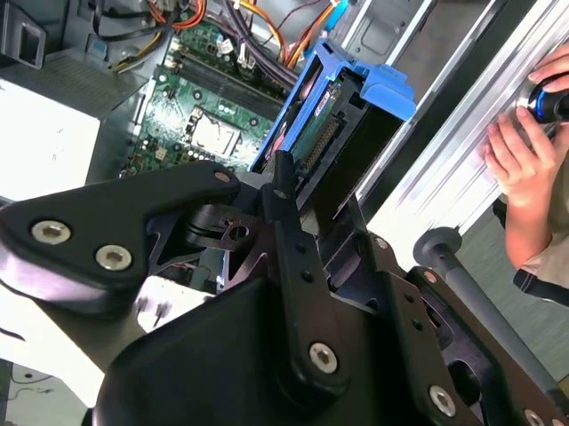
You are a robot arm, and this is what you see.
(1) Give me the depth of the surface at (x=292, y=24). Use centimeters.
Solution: 40.0
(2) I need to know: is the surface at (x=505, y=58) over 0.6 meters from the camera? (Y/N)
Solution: N
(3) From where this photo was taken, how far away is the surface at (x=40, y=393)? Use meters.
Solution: 1.889
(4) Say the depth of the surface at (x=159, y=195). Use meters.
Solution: 0.089
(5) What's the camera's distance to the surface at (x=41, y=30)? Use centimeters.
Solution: 25.8
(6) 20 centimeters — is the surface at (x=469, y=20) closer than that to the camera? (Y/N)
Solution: N
